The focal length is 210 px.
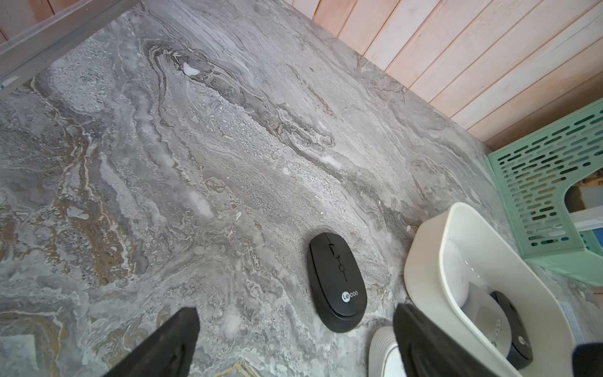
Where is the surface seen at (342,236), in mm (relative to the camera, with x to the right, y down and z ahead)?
(59, 52, 271)

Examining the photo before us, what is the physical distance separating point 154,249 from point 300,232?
145mm

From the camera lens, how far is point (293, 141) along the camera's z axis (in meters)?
0.299

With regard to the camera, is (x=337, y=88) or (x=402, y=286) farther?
(x=337, y=88)

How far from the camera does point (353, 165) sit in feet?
1.080

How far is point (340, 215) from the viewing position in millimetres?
282

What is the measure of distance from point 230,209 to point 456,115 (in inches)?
23.95

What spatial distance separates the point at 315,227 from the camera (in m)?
0.260

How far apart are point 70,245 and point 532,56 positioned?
761 mm

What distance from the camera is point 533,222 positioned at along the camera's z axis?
431mm

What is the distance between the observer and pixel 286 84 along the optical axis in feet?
1.118

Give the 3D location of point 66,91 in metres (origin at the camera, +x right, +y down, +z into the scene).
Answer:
(-0.224, -0.092, 0.205)

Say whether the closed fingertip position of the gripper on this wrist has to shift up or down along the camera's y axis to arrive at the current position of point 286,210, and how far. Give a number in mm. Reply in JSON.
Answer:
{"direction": "up", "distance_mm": 31}

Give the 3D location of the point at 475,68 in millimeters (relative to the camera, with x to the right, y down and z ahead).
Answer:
(390, -251, 458)

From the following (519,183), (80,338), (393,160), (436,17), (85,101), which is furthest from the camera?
(519,183)

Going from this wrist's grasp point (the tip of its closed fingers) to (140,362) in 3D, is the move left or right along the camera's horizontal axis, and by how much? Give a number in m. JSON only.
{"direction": "left", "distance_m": 0.046}

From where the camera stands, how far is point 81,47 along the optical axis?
228mm

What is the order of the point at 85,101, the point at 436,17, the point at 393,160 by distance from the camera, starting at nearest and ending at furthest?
the point at 85,101, the point at 393,160, the point at 436,17

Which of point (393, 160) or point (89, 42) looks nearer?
point (89, 42)

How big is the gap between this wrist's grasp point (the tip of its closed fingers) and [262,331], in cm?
12.6

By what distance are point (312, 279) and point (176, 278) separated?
0.419ft

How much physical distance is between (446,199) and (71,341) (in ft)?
1.683

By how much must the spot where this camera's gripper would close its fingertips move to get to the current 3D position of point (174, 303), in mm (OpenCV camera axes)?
(-102, 37, 82)

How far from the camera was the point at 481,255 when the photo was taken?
1.062 feet

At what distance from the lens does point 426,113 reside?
1.641ft

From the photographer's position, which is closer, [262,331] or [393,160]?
[262,331]

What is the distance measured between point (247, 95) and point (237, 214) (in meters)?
0.165
